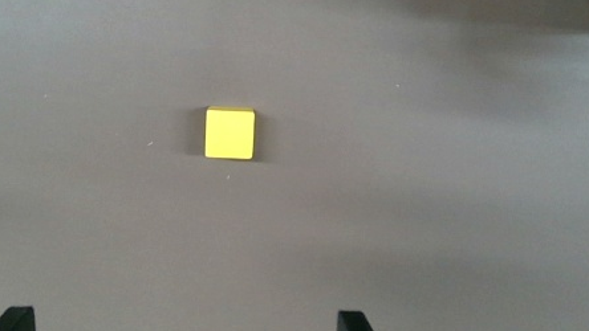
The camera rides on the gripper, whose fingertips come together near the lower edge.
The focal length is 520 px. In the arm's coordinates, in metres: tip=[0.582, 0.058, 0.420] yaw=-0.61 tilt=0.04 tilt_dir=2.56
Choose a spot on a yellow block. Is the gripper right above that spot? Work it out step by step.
Yellow block: at (228, 134)
Where the gripper would land: (224, 152)
Gap right in the image: about 0.004 m
Gap up in the image: about 0.019 m
Image right, in the arm's axes = (cos(yaw), sin(yaw)) = (cos(-0.61), sin(-0.61)) = (0.820, -0.573)
Image up, in the arm's axes = (-sin(yaw), cos(yaw)) = (0.573, 0.820)
Move = gap right * image right + gap up * image up = 0.004 * (0.820, -0.573) + 0.019 * (0.573, 0.820) = (0.014, 0.013) m
Goal = tip + move = (0.582, 0.058) + (0.014, 0.013) = (0.596, 0.071) m
Length of the move = sqrt(0.014^2 + 0.013^2) = 0.019 m
Lined up (within 0.02 m)? 0.019 < 0.02, so yes
